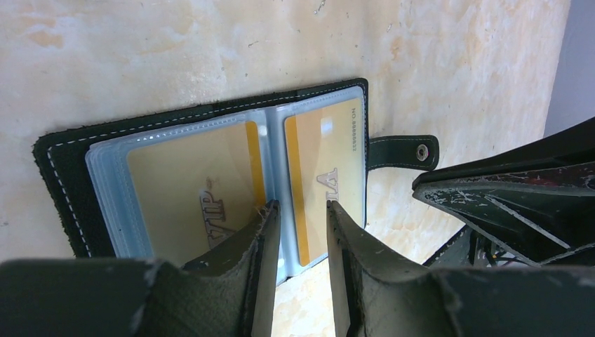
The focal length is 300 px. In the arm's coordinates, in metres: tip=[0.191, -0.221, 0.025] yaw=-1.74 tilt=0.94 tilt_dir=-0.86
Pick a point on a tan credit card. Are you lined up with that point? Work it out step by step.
Tan credit card: at (325, 130)
Spot straight below the gripper: (293, 204)
Error right in the picture ≈ 0.020 m
Error up in the picture ≈ 0.037 m
Picture right, in the arm's axes = (cos(yaw), sin(yaw)) = (cos(-1.74), sin(-1.74)) = (-0.168, -0.986)
Picture up, in the arm's axes = (-sin(yaw), cos(yaw)) = (0.986, -0.168)
Move = error right · picture right + error up · picture up = 0.020 · (-0.168, -0.986) + 0.037 · (0.986, -0.168) = (0.033, -0.026) m
Target = tip + move = (0.191, -0.221) + (0.033, -0.026) = (0.224, -0.247) m
Length of the move = √(0.033² + (-0.026)²) = 0.042 m
Lined up (within 0.02 m)? 0.042 ≥ 0.02, so no
